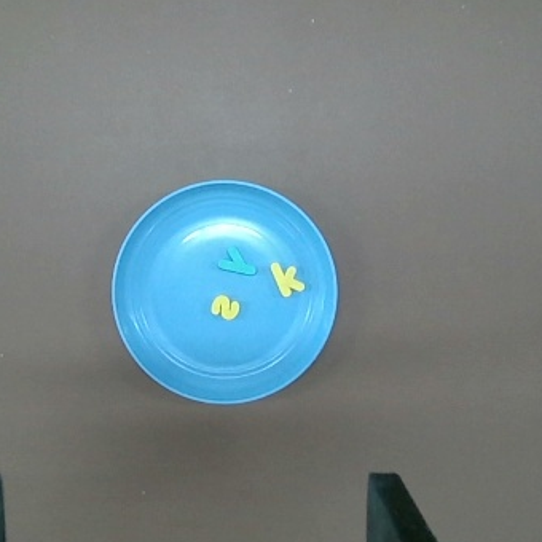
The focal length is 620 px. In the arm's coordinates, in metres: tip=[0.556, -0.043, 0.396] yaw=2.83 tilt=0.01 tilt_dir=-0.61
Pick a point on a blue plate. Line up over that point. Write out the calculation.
Blue plate: at (223, 282)
Where the gripper would land: (221, 286)
Offset right in the picture ≈ 0.002 m
Offset up in the picture ≈ 0.004 m
Picture right, in the arm's axes = (cos(yaw), sin(yaw)) = (cos(2.83), sin(2.83)) = (-0.952, 0.307)
Picture up, in the arm's axes = (-sin(yaw), cos(yaw)) = (-0.307, -0.952)
Move = offset right × picture right + offset up × picture up = 0.002 × (-0.952, 0.307) + 0.004 × (-0.307, -0.952) = (-0.003, -0.003) m
Target = tip + move = (0.556, -0.043) + (-0.003, -0.003) = (0.553, -0.046) m
Length of the move = √((-0.003)² + (-0.003)²) = 0.004 m
Lined up before the move (within 0.02 m)? 0.004 < 0.02, so yes
